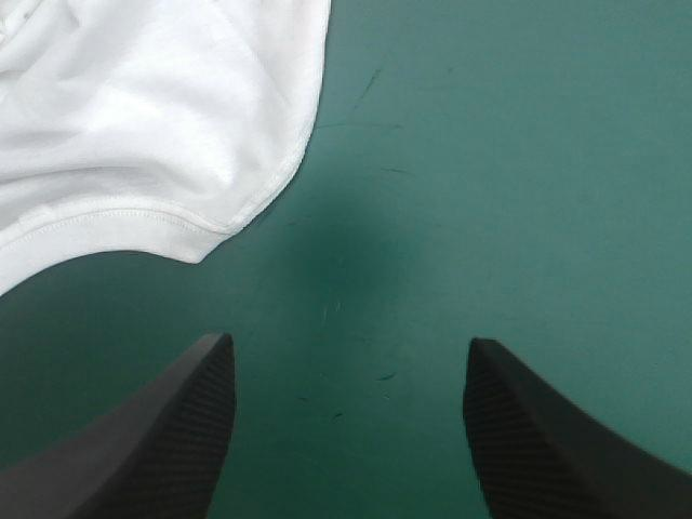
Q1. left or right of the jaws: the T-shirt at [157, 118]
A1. Left.

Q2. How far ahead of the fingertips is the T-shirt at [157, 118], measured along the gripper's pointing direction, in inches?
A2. ~6.0 inches.

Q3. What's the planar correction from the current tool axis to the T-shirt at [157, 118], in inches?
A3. Left by 3.5 inches and up by 1.4 inches.

